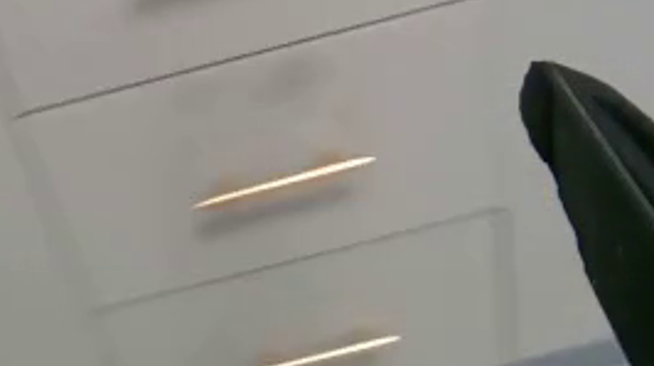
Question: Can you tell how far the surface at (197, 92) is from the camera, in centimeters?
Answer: ~69.9 cm

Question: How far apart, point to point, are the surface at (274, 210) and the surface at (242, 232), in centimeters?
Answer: ~3.9 cm

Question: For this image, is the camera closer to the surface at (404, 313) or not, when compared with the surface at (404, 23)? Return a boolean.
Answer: false

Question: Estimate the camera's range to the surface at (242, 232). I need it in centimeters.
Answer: ~80.0 cm

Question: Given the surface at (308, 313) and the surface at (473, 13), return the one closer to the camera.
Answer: the surface at (473, 13)

